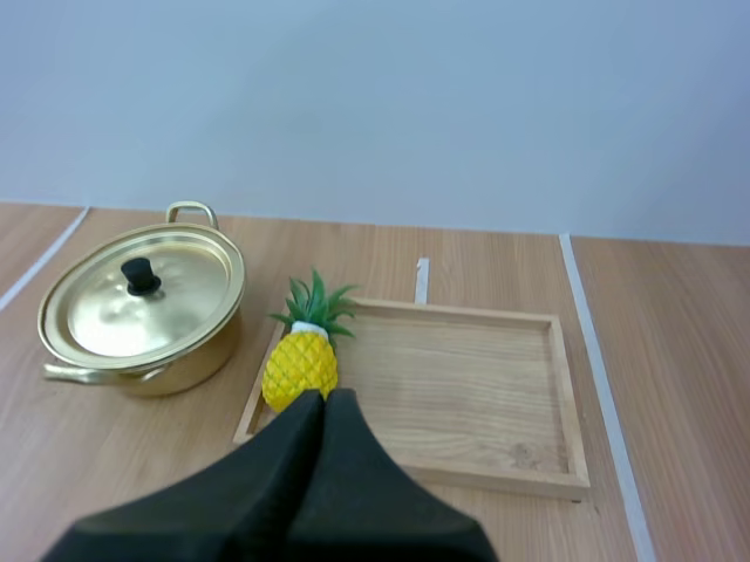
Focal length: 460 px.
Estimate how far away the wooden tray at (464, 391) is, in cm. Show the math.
Physical size ≈ 13.1 cm
Edges: (457, 484), (472, 309)
Apparent size = √((472 - 457)² + (484 - 309)²) = 176 px
Distance from the camera = focal length · physical size / apparent size = 460 · 13.1 / 176 = 34.2 cm
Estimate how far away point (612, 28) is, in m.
0.378
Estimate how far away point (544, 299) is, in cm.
39.5
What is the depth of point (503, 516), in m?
0.296
